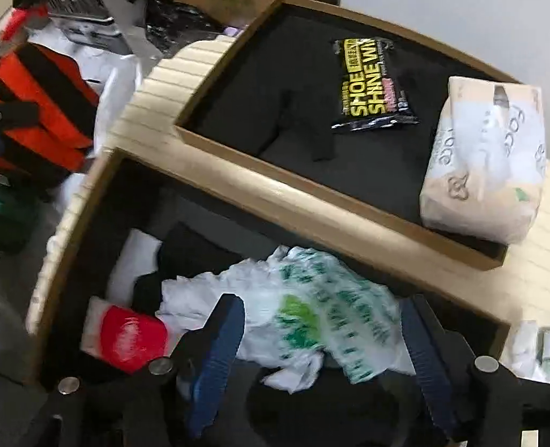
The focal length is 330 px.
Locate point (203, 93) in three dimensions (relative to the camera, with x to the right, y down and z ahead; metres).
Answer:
(-0.074, -0.128, 0.308)

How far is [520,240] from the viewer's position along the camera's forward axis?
8.19 inches

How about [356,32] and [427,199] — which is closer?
[427,199]

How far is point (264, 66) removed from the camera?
0.334m

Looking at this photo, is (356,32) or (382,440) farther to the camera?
(356,32)

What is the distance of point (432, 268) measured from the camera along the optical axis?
0.262 meters

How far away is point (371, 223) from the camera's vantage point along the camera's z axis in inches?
10.91

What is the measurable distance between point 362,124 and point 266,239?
13.9 cm

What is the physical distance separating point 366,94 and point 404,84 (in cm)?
5.7

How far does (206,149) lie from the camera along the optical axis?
310mm

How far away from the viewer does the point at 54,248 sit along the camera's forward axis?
317mm

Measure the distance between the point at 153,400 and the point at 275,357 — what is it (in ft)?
0.554

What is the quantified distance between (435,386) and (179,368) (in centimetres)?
6.8

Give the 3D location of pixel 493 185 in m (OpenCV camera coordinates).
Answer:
(0.149, -0.027, 0.190)

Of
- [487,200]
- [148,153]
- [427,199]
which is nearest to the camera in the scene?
[487,200]

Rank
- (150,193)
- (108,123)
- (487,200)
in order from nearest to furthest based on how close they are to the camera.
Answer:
1. (487,200)
2. (150,193)
3. (108,123)

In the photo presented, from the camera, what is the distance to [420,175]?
0.913 feet

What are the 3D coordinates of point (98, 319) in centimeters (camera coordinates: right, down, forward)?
(-15.5, 8.2, 24.8)

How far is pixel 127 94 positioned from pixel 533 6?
49.2 cm

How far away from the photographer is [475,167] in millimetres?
198

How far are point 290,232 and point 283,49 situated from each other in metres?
0.236

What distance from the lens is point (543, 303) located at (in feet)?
0.782

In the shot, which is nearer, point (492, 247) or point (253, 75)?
point (492, 247)
